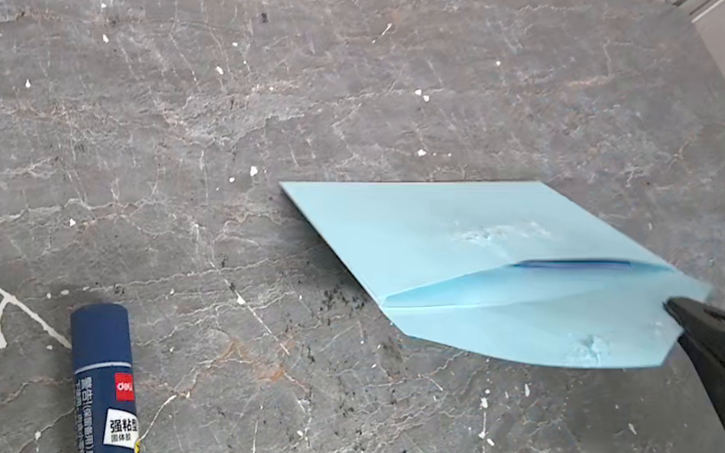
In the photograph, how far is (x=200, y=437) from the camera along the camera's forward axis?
241mm

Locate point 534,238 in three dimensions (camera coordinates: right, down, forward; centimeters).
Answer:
(9.9, 0.8, 37.8)

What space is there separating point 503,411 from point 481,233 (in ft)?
0.32

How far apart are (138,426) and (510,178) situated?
12.90 inches

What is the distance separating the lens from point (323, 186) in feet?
1.14

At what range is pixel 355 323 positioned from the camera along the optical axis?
1.045ft

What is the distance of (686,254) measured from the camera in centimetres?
54.4

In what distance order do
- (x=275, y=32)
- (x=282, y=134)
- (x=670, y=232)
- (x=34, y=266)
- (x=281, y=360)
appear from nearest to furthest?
(x=34, y=266) → (x=281, y=360) → (x=282, y=134) → (x=275, y=32) → (x=670, y=232)

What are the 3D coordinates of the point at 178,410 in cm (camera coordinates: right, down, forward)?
(-8.4, 7.9, 24.0)

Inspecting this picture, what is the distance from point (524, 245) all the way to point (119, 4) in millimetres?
283

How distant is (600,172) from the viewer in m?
0.53

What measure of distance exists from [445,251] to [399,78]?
0.15 metres

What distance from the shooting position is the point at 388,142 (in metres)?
0.40

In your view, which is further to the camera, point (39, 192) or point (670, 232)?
point (670, 232)

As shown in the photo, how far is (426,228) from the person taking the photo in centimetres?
36.1

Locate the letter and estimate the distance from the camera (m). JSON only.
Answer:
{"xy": [572, 264], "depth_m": 0.359}

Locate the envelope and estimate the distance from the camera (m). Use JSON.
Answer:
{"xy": [480, 261], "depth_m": 0.343}

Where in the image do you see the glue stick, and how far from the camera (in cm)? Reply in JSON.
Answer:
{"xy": [107, 423], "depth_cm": 19.7}

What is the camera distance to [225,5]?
1.212ft

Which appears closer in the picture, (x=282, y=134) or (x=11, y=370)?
(x=11, y=370)
